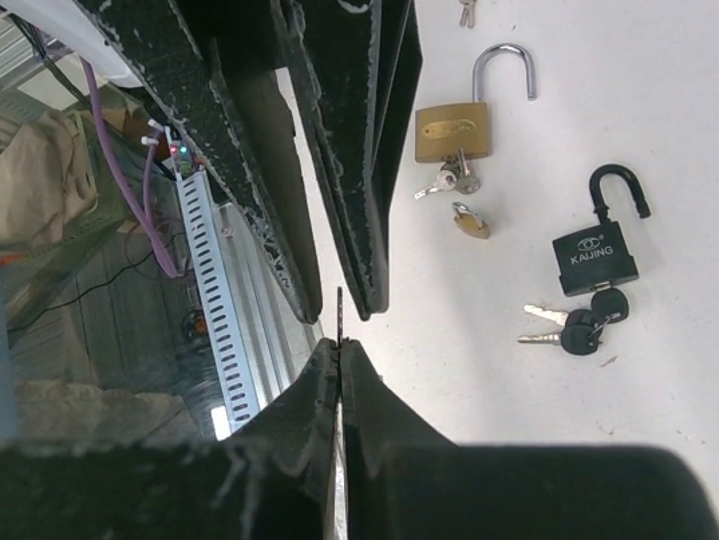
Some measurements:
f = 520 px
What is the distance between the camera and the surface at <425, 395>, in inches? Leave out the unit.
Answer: 18.5
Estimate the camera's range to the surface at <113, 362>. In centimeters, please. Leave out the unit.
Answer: 89.3
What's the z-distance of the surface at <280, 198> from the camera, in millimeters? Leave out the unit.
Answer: 127
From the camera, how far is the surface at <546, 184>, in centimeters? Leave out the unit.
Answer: 46.9
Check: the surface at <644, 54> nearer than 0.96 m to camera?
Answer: yes
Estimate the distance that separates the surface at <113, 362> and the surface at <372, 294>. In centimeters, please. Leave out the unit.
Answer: 88.8
